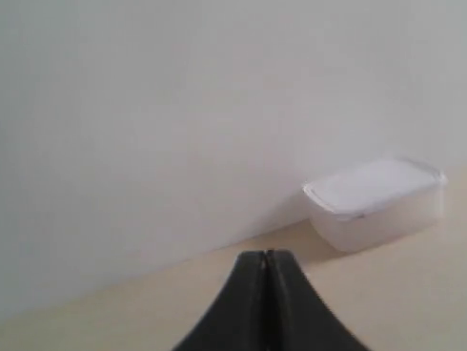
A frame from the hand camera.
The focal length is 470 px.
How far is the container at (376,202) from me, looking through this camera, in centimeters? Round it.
63 centimeters.

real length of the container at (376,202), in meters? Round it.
0.20 meters.

